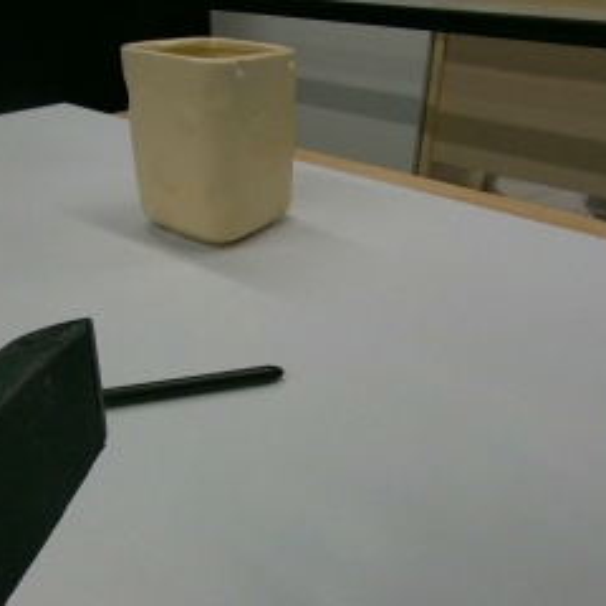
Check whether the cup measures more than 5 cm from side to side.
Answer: yes
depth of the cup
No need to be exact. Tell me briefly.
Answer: 28 cm or so.
